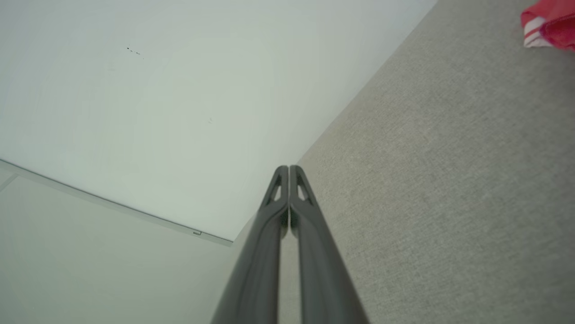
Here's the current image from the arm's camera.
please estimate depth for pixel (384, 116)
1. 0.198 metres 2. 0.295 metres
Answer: 2.
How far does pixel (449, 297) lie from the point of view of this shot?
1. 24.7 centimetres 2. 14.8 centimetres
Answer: 2.
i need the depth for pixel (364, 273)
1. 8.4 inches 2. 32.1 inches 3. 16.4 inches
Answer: 1.
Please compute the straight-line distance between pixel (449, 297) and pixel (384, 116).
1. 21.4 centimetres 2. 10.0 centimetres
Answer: 1.
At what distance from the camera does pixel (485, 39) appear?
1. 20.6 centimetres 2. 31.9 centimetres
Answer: 1.
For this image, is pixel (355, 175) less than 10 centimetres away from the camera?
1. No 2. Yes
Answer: 1.
